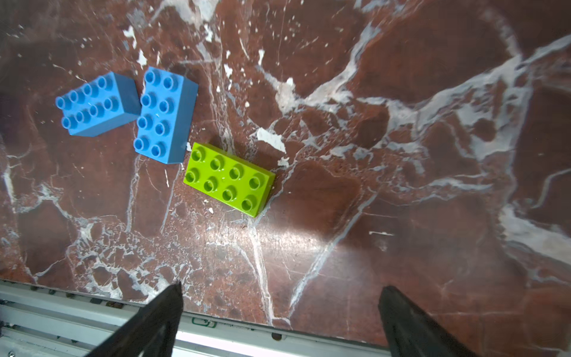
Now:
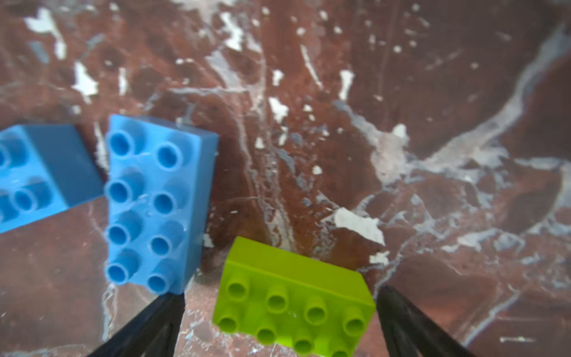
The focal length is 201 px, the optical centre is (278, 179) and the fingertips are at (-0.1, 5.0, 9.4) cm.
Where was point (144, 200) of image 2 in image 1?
[155, 107]
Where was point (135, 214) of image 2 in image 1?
[151, 115]
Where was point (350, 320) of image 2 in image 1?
[251, 179]
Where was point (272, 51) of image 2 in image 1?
[226, 42]
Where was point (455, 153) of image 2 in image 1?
[322, 94]
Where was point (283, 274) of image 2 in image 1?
[218, 152]
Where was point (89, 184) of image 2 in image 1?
[135, 109]
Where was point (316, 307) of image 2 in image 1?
[234, 169]
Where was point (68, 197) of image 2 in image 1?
[125, 108]
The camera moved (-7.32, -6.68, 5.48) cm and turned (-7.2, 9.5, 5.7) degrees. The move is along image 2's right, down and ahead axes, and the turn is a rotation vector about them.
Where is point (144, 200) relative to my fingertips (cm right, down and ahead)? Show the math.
Match in image 1: (155, 107)
Lens distortion: small, but non-square pixels can throw off triangulation
Depth: about 7.6 cm
Right of the camera = (x - centre x) * depth / focal length = (144 - 278) * 7.6 / 201 = -5.1 cm
Down from the camera = (y - centre y) * depth / focal length = (200 - 179) * 7.6 / 201 = 0.8 cm
Offset = (right, down, depth) - fingertips = (-5.1, 0.8, 7.6) - (-0.1, 5.0, 9.4) = (-5.0, -4.2, -1.8) cm
Would the fingertips close on that exact spot? no
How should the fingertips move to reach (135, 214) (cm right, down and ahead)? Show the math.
Match in image 1: (151, 115)
Lens distortion: small, but non-square pixels can throw off triangulation
Depth: about 7.8 cm
Right of the camera = (x - centre x) * depth / focal length = (135 - 278) * 7.8 / 201 = -5.5 cm
Down from the camera = (y - centre y) * depth / focal length = (214 - 179) * 7.8 / 201 = 1.4 cm
Offset = (right, down, depth) - fingertips = (-5.5, 1.4, 7.8) - (-0.1, 5.0, 9.4) = (-5.4, -3.6, -1.6) cm
Would the fingertips close on that exact spot? no
